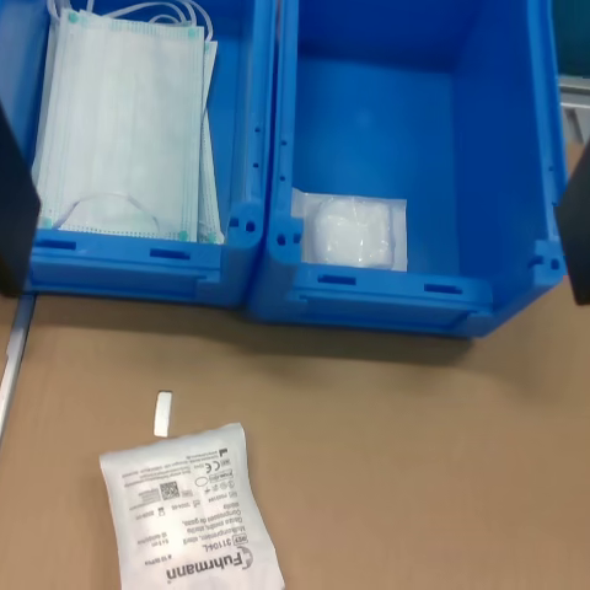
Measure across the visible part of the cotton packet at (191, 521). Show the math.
Real size ~ 6.8 cm
Opposite edges: (117, 539), (257, 506)
Apparent size = sqrt((257 - 117)**2 + (539 - 506)**2) = 144 px
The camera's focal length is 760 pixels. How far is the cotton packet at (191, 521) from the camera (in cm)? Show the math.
Depth = focal length * real size / apparent size = 760 * 6.8 / 144 = 35.9 cm
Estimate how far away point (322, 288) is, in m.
0.409
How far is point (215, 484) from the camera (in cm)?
37.5
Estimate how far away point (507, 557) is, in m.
0.407
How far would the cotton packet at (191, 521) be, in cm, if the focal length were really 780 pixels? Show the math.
Depth = focal length * real size / apparent size = 780 * 6.8 / 144 = 36.8 cm
